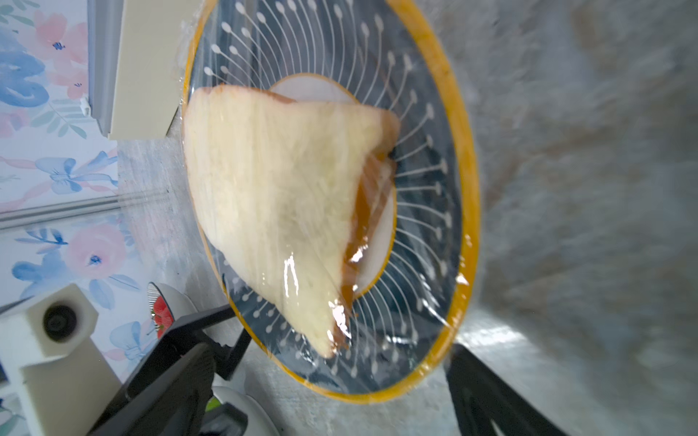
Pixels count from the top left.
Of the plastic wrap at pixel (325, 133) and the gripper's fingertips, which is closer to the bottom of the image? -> The gripper's fingertips
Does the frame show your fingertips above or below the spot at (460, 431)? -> Above
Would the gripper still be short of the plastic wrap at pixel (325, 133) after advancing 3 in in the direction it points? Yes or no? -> No
